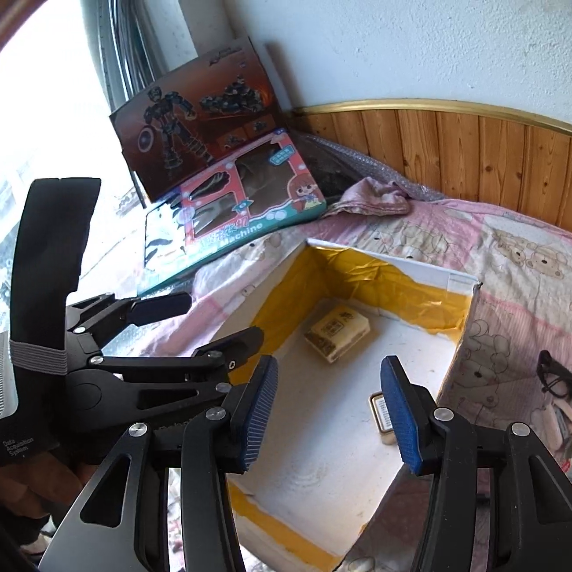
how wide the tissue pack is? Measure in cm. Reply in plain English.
7.8 centimeters, roughly.
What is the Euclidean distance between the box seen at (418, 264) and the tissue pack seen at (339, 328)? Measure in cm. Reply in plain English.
Best guess: 14.0 centimeters.
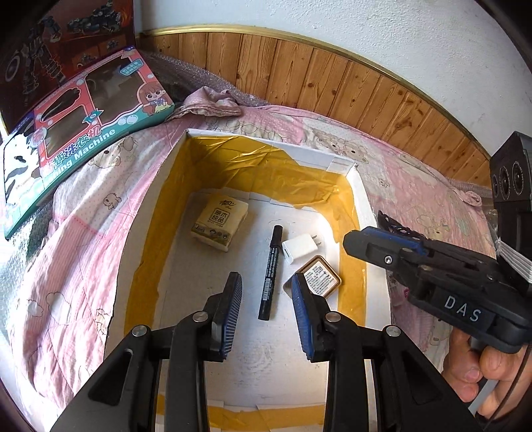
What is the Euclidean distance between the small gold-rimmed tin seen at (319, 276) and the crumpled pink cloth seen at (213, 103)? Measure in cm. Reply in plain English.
Best guess: 41.0 centimeters.
